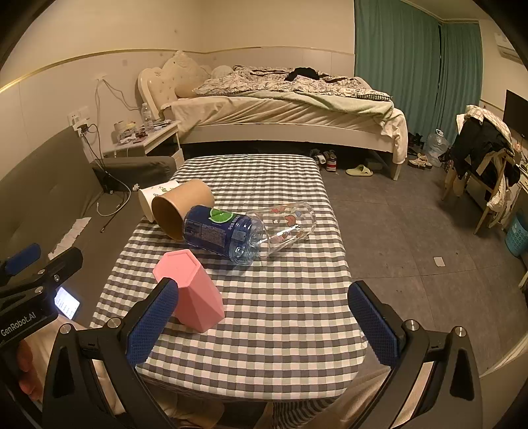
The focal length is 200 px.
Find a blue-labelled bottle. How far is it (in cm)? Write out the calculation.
Position in the image: (233, 236)
Endpoints: (216, 253), (228, 211)
Span in the image = sqrt((228 - 216)^2 + (253 - 211)^2) = 44 px
Actual span ≈ 6.1 cm
Distance from the camera = focal length * actual span / span in the image = 200 * 6.1 / 44 = 27.7 cm
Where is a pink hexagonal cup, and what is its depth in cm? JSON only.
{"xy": [200, 306], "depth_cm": 19.3}
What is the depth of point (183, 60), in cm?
155.0
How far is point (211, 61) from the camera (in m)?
2.130
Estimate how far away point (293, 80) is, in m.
1.489
